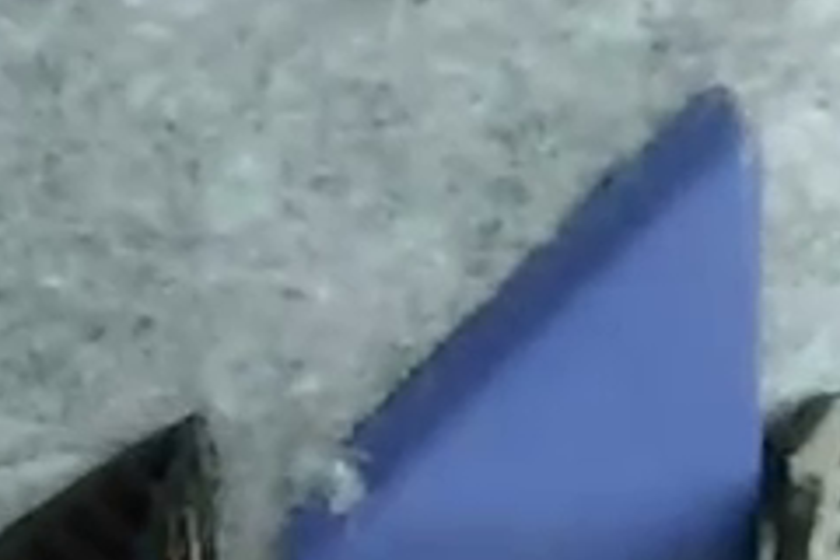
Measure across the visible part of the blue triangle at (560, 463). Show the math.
Actual size ≈ 2.9 cm
Opposite edges: (349, 461), (758, 465)
Size in the image = √((758 − 349)² + (465 − 461)²) = 409 px
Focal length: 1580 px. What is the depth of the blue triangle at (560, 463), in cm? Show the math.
Distance = focal length × actual size ÷ size in the image = 1580 × 2.9 ÷ 409 = 11.2 cm
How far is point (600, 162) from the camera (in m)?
0.104
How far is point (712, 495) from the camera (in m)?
0.110
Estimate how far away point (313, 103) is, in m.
0.102
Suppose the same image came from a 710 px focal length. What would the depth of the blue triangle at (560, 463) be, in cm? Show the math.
Distance = focal length × actual size ÷ size in the image = 710 × 2.9 ÷ 409 = 5.0 cm
